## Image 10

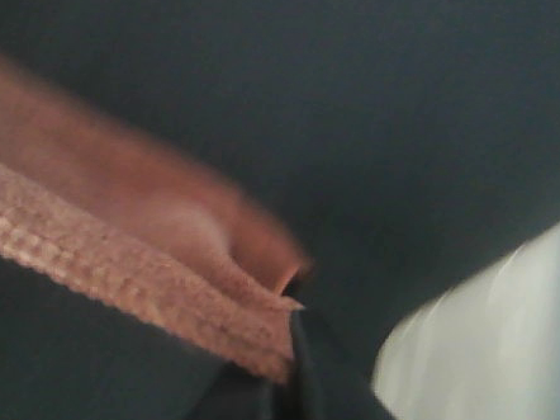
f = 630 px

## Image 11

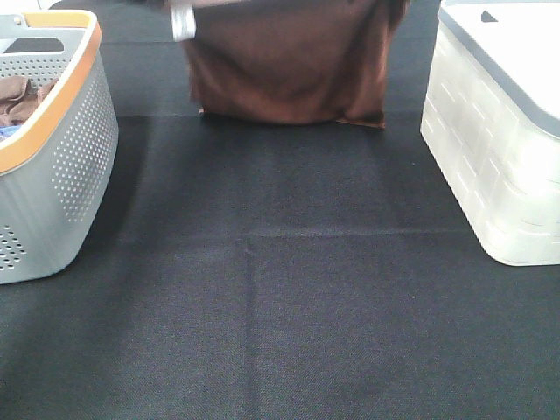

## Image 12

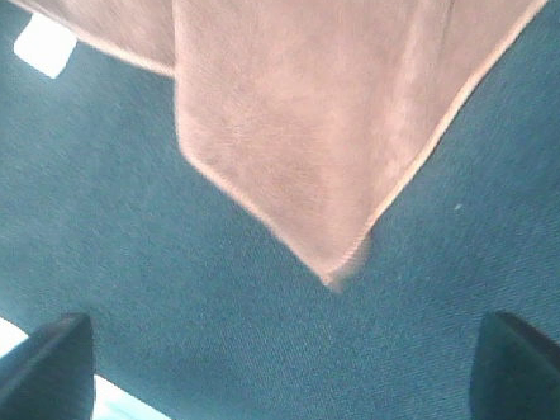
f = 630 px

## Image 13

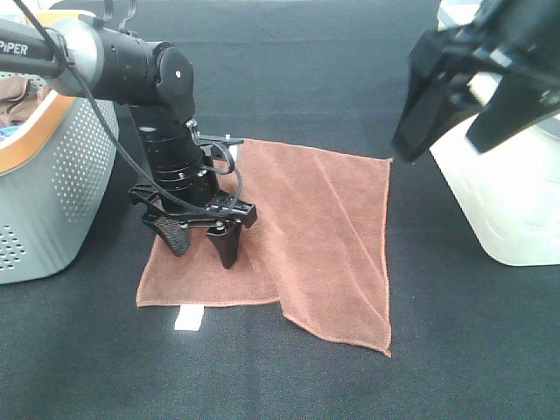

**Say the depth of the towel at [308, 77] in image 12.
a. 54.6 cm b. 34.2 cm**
b. 34.2 cm

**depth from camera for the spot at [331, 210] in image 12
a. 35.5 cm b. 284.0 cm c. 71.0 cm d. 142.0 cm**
a. 35.5 cm

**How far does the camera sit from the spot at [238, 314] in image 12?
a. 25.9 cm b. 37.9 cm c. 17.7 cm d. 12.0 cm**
b. 37.9 cm

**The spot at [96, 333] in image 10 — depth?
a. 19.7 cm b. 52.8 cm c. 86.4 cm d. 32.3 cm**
d. 32.3 cm

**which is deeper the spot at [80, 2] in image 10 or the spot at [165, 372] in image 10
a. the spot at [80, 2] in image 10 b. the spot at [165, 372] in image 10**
a. the spot at [80, 2] in image 10

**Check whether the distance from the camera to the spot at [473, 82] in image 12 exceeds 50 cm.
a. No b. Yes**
a. No

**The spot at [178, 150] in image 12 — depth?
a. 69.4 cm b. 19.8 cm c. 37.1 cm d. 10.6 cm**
c. 37.1 cm

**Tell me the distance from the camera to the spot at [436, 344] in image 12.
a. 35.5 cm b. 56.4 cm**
a. 35.5 cm

